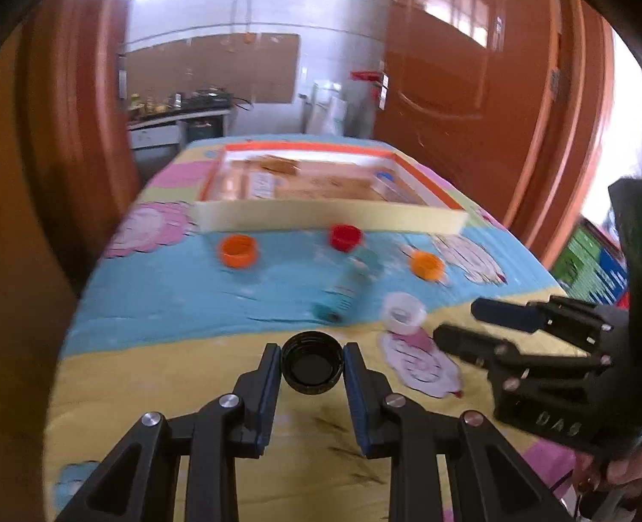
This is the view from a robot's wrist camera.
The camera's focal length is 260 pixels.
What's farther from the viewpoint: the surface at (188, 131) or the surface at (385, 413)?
the surface at (188, 131)
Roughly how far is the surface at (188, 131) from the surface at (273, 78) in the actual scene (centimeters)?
approx. 83.7 centimetres
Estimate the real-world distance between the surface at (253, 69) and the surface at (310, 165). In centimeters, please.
approx. 194.7 centimetres
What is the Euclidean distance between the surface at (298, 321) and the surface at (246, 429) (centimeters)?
approx. 10.0 centimetres
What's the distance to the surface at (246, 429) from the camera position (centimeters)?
approx. 6.5 centimetres
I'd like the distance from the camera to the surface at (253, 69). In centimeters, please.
approx. 165.1 centimetres
